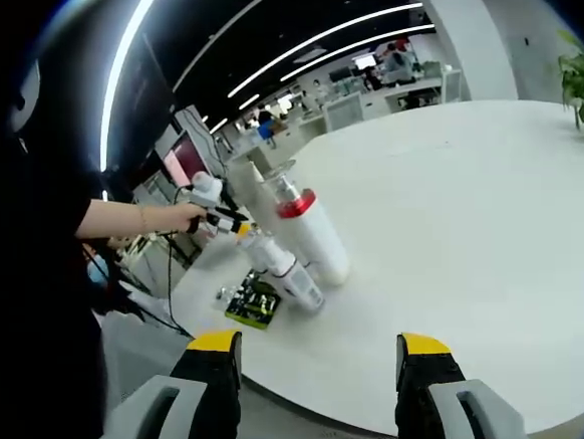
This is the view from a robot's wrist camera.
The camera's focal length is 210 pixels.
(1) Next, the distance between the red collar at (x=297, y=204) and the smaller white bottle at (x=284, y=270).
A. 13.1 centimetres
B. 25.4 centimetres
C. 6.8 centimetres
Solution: C. 6.8 centimetres
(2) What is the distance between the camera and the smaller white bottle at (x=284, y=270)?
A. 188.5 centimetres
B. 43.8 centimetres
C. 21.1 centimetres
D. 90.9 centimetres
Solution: C. 21.1 centimetres
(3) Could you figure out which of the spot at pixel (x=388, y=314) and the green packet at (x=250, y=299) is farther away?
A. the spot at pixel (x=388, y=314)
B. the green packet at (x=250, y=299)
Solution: B. the green packet at (x=250, y=299)
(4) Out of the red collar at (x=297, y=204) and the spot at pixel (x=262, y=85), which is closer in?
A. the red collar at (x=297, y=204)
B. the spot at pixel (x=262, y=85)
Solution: A. the red collar at (x=297, y=204)
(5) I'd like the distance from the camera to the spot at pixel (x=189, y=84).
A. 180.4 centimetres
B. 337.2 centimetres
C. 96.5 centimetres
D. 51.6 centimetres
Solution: B. 337.2 centimetres
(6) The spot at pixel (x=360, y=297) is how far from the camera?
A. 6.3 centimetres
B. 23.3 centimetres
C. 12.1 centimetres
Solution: B. 23.3 centimetres
